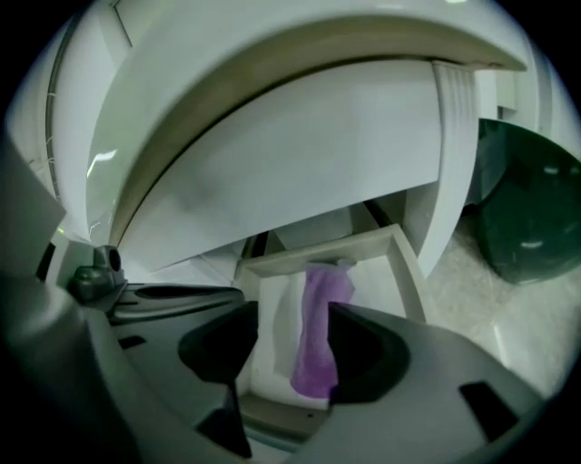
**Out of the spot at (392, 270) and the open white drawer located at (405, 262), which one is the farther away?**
The spot at (392, 270)

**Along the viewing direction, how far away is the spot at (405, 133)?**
6.0 centimetres

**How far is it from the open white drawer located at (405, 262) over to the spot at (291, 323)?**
17.6 centimetres

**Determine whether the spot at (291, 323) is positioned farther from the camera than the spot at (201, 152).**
Yes

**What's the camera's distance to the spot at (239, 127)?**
6.3 centimetres

